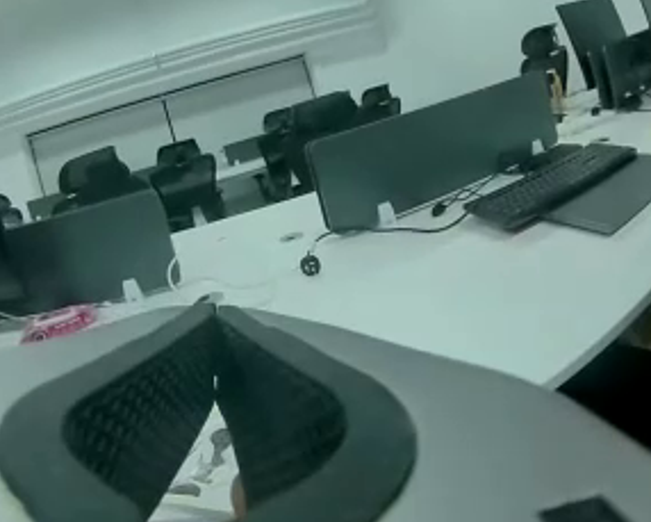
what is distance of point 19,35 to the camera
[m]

about 2.08 m

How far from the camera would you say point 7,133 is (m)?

about 2.58 m

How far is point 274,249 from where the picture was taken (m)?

about 0.94 m

